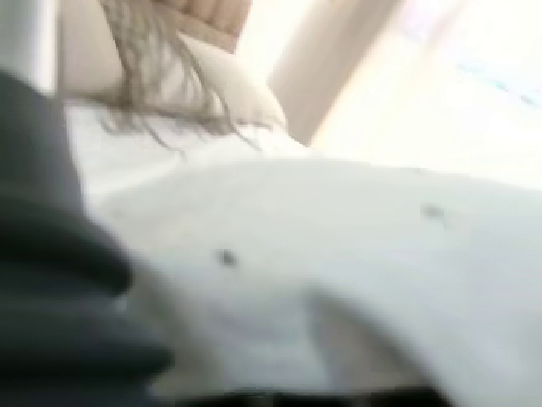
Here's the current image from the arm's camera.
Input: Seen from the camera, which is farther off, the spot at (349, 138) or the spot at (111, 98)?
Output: The spot at (349, 138).
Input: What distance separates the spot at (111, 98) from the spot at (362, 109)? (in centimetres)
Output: Roughly 239 centimeters.
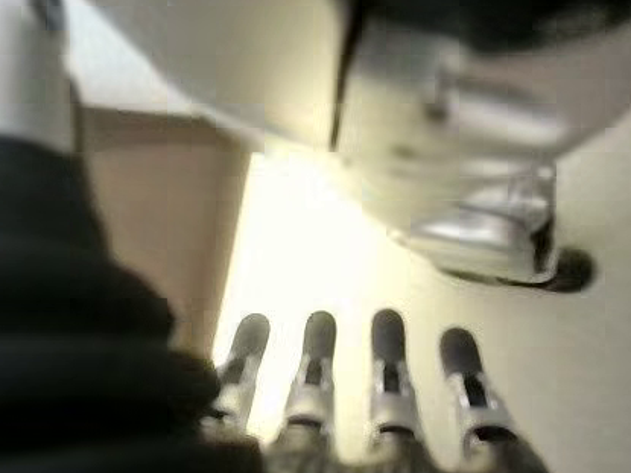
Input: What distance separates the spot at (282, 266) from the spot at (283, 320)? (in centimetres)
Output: Roughly 8 centimeters.
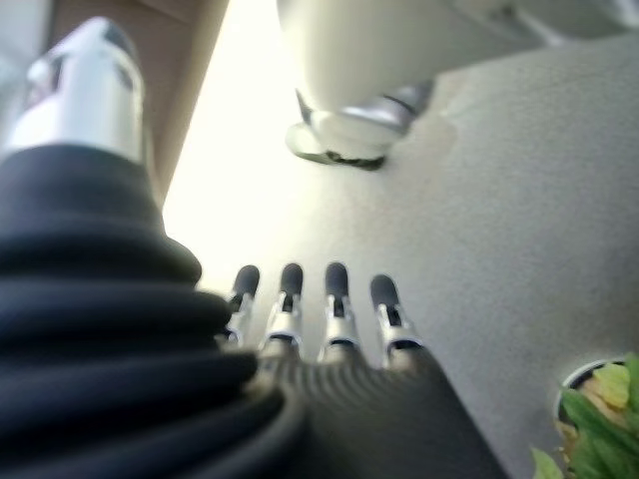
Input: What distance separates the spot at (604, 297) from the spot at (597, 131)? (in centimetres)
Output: Roughly 29 centimeters.
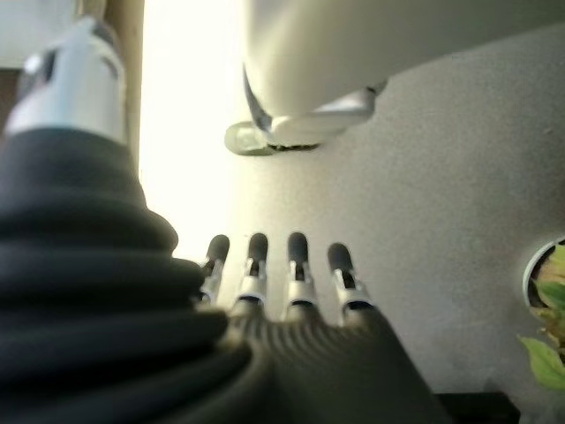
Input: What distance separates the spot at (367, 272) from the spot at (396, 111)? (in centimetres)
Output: Roughly 33 centimeters.
